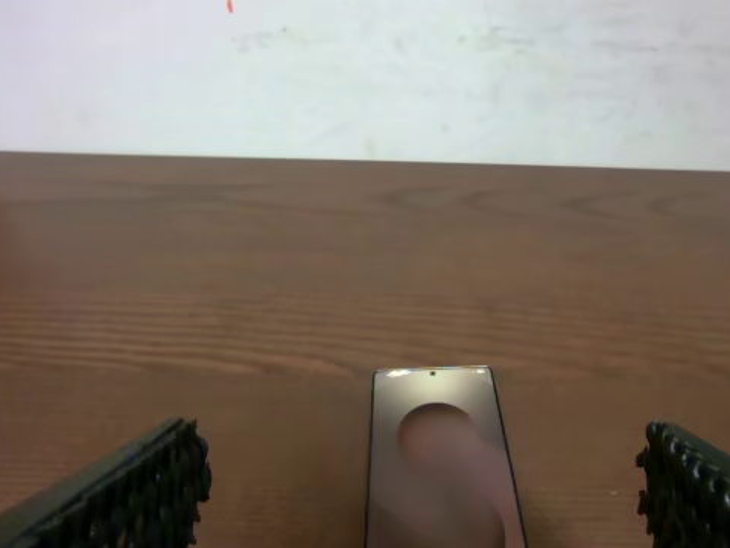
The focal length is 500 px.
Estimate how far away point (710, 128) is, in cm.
60.6
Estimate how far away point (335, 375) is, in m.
0.32
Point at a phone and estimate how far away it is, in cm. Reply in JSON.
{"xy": [443, 503], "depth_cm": 25.4}
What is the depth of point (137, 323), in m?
0.35
